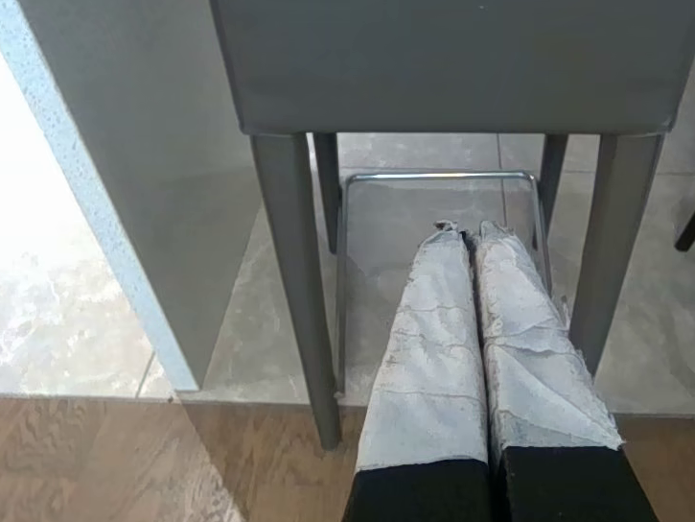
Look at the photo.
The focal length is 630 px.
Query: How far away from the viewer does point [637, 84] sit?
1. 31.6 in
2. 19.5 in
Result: 2
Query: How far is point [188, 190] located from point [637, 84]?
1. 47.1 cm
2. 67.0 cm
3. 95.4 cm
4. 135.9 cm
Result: 2
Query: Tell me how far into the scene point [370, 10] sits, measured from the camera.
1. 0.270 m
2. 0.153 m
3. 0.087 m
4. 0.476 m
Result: 4
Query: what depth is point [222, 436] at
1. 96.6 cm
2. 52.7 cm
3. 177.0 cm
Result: 1
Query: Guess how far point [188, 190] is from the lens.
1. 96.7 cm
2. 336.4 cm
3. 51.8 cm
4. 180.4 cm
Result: 1
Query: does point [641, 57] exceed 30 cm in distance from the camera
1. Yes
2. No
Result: 1
